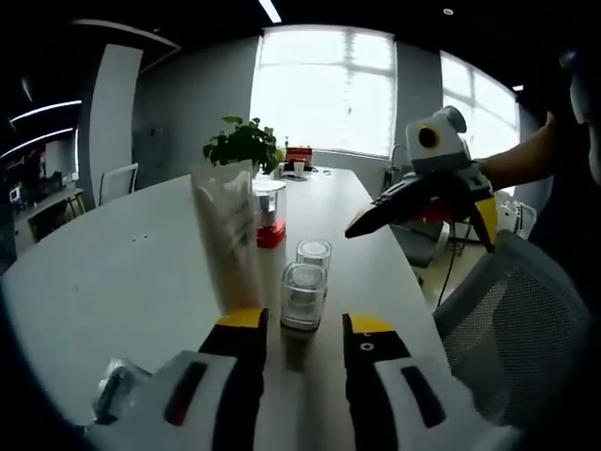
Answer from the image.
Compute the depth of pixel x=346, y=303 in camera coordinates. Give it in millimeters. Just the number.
262

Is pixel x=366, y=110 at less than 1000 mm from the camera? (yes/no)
No.

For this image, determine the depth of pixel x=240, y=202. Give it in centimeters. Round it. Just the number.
11

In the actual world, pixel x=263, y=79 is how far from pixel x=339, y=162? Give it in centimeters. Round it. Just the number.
150

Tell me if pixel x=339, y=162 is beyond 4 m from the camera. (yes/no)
No.

